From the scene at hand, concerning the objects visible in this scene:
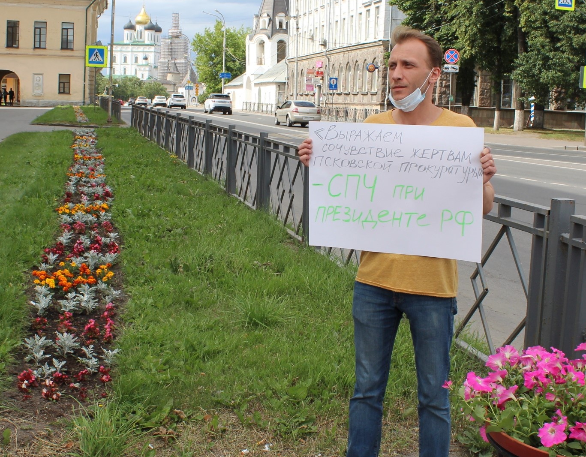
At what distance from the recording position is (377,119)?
10.1 ft

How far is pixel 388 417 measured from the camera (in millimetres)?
3825

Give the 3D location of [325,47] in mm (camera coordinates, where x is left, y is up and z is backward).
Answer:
(-2741, 15400, -66435)

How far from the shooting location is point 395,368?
4.29 m

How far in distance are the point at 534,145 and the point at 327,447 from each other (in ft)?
93.3

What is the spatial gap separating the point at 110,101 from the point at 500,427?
35.3 meters

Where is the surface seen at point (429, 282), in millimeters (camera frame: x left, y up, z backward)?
(-493, -194, -2811)

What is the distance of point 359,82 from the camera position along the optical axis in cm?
6248

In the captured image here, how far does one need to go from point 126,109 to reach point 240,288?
68.8m

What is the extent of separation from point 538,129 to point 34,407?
4074 cm

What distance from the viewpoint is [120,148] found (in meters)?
17.3

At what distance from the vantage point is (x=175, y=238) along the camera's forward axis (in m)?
7.39

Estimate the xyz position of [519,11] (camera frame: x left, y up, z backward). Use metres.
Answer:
(-10.97, 10.49, -37.28)

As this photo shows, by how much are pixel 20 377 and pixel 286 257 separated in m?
2.99

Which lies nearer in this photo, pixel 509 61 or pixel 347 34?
pixel 509 61

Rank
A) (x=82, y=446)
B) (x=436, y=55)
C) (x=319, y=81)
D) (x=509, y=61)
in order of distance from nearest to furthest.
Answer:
1. (x=436, y=55)
2. (x=82, y=446)
3. (x=509, y=61)
4. (x=319, y=81)

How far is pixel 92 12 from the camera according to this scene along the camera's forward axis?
67906 millimetres

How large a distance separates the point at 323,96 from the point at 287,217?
213 ft

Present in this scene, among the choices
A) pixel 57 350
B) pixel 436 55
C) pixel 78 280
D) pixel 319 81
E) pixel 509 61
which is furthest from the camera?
pixel 319 81

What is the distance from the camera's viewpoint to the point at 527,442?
6.50 ft

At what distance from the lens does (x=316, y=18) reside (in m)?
75.5

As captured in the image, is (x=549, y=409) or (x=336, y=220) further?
(x=336, y=220)

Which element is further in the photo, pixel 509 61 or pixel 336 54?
pixel 336 54
